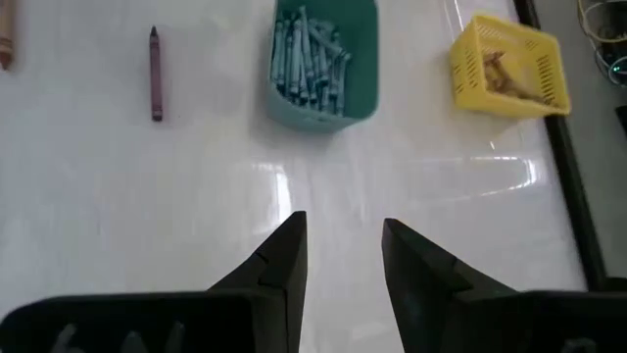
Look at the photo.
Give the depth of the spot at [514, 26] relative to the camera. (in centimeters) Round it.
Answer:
Depth: 41 centimetres.
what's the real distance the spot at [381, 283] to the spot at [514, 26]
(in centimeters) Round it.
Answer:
~37 centimetres
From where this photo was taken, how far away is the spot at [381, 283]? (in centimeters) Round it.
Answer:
It's roughly 32 centimetres from the lens.
